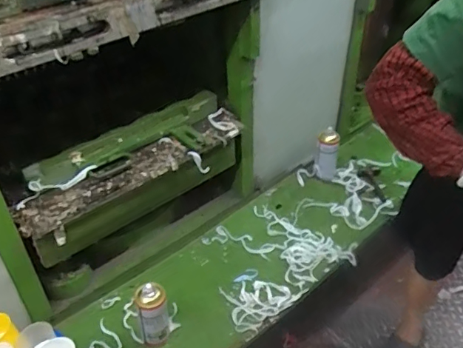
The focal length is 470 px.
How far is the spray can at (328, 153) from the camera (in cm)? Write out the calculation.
Edges: (330, 126), (323, 180)
Physical size ≈ 17.1 cm
Size in the image = sqrt((330 - 323)^2 + (180 - 126)^2) = 54 px
Distance = focal length * physical size / size in the image = 470 * 17.1 / 54 = 148.8 cm
